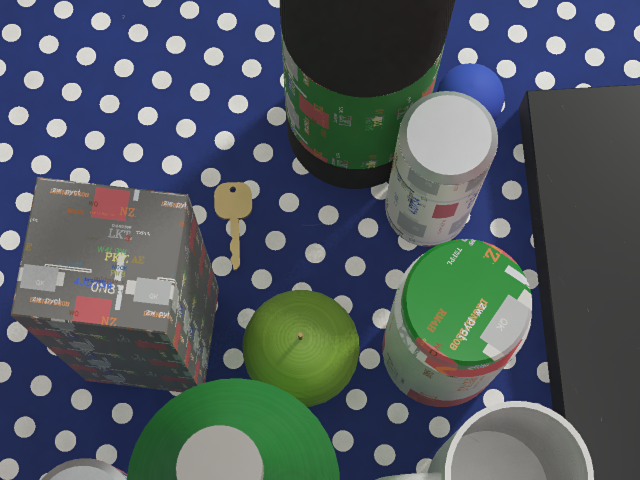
Camera-to-box at pixel 118,284 range (millimeters)? Roughly is fine. Format: JSON

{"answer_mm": 562}

Camera-to-can at pixel 439,166 range (millimeters)? Roughly is fine. Format: JSON

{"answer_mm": 644}

Camera-to-key at pixel 233,212 range (millimeters)? Roughly is fine. Format: JSON

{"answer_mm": 772}

Camera-to-jar at pixel 456,322 range (millimeters)? Roughly is fine. Format: JSON

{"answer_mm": 615}

Camera-to-spot at 639,199 range (millimeters)? Roughly is fine. Format: JSON

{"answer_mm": 747}

Camera-to-spot at 291,408 range (millimeters)? Roughly is fine. Format: JSON

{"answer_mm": 501}

